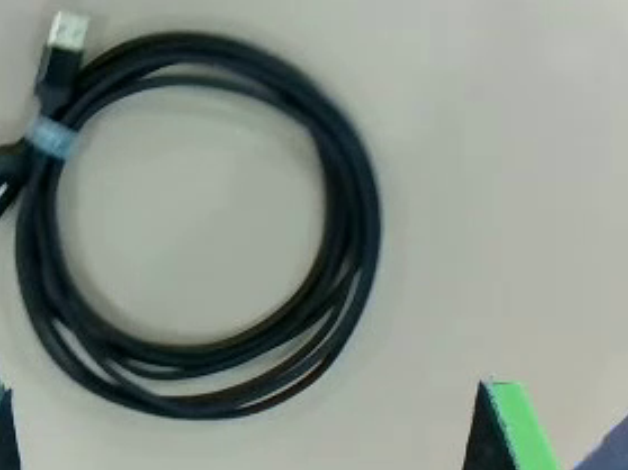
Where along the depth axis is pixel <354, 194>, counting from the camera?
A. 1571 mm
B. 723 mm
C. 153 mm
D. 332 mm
D
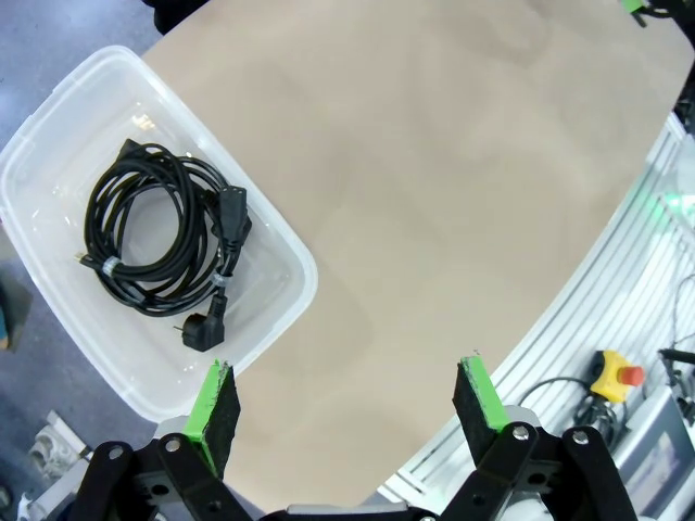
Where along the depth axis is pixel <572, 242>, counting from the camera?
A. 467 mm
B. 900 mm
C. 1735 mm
A
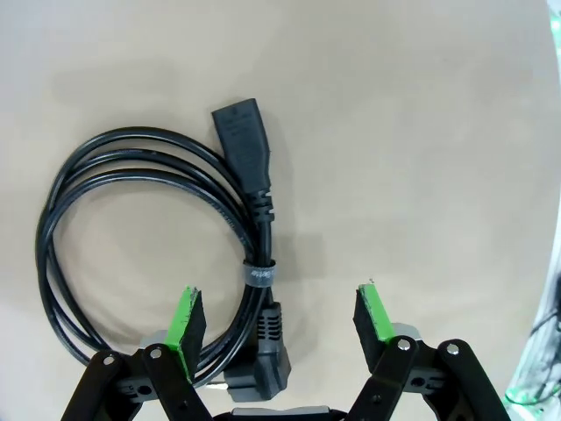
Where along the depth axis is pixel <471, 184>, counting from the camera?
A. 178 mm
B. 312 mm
A
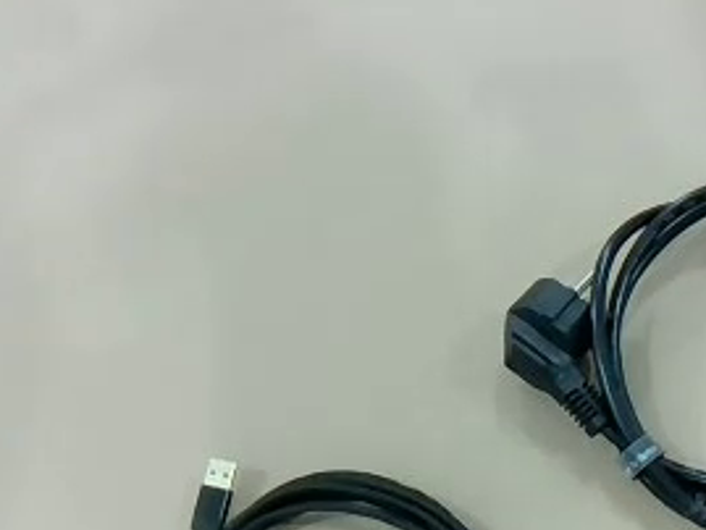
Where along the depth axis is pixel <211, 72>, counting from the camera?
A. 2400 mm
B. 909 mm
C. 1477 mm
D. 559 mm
D
